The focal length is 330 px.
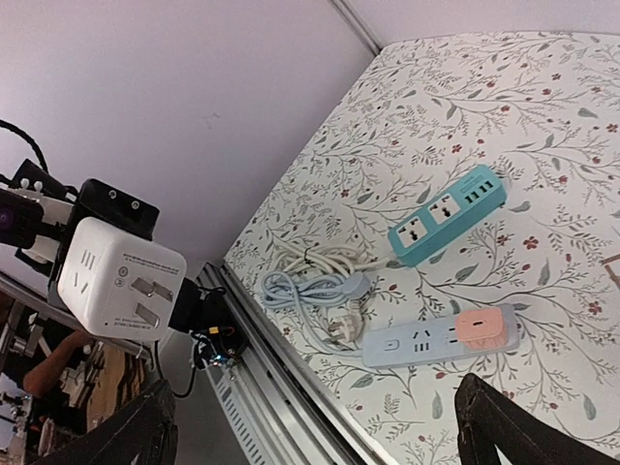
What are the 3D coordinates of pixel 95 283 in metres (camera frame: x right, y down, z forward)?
(-0.109, 0.027, 0.140)

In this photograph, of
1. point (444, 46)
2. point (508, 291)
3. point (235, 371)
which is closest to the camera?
point (508, 291)

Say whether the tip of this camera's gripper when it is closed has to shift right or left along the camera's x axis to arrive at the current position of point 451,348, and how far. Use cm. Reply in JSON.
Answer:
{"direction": "right", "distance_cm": 13.7}

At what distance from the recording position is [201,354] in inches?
23.59

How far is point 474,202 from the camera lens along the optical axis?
1.162 ft

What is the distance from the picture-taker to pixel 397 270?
0.419m

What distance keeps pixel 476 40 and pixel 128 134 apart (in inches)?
29.73

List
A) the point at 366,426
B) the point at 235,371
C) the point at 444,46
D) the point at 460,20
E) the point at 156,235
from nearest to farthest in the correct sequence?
1. the point at 366,426
2. the point at 235,371
3. the point at 460,20
4. the point at 444,46
5. the point at 156,235

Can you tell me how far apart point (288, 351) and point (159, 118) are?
53.3 cm

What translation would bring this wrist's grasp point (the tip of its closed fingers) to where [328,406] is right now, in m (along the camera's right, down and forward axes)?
(0.021, 0.169, 0.284)

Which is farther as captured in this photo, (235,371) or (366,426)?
(235,371)

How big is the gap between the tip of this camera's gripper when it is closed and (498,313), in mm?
214

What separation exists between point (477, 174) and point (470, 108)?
17.3 cm

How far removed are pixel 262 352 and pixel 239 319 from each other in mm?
100

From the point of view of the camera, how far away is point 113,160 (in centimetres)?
60.6

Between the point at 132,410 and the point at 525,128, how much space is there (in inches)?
19.87

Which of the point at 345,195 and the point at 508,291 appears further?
the point at 345,195

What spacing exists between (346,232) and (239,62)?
0.467 m

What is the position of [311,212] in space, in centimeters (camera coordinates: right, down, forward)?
(0.0, -3.3, 61.2)

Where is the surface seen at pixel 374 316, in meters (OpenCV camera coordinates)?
(0.080, 0.109, 0.405)

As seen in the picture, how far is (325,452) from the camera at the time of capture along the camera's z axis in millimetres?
339

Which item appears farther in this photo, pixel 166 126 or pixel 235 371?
pixel 166 126

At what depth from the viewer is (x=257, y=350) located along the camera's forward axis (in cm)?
51.2

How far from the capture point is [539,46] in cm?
42.3

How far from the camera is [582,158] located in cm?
30.1

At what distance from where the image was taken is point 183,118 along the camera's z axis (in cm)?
65.5

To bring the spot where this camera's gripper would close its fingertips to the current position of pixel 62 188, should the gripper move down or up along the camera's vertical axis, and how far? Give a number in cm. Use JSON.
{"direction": "up", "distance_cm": 9.4}
